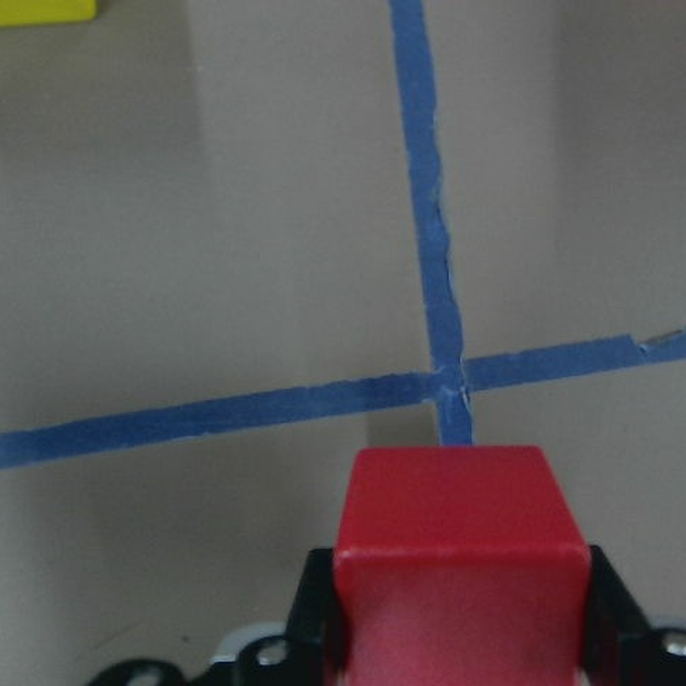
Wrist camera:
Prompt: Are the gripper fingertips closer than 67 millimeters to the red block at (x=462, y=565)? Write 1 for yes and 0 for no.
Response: 1

